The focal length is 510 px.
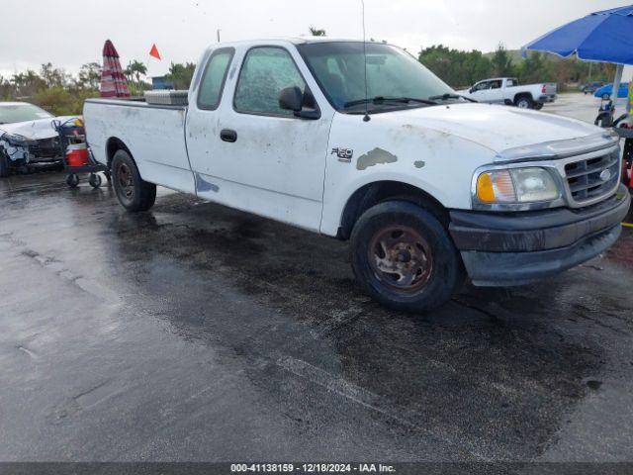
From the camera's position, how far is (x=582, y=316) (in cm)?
364

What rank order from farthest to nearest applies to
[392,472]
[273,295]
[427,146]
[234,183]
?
[234,183]
[273,295]
[427,146]
[392,472]

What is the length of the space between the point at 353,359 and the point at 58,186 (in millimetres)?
8093

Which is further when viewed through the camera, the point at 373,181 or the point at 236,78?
the point at 236,78

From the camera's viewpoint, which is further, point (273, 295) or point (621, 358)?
point (273, 295)

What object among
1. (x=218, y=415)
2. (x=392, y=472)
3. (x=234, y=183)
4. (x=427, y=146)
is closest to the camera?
(x=392, y=472)

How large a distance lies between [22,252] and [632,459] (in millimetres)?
5622

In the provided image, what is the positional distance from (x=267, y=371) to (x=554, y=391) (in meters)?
1.61

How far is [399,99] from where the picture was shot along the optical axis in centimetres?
414

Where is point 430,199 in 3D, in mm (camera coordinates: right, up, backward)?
(786, 262, -3492)

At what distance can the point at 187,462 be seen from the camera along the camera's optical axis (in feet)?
7.61

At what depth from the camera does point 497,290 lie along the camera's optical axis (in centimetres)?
413

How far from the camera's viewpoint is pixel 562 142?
10.8 feet

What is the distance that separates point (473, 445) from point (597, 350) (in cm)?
132

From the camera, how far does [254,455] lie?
2350 millimetres

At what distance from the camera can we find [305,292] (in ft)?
13.8

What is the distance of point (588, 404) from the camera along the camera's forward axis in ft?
8.70

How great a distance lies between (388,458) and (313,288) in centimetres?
209

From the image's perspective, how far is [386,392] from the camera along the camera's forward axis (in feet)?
9.20

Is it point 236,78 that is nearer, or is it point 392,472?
point 392,472

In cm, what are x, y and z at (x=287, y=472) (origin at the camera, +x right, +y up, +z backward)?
(-13, -104, -225)

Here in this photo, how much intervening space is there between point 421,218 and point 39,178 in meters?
9.56

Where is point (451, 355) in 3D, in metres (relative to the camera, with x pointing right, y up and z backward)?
(0.84, -0.73, -3.15)
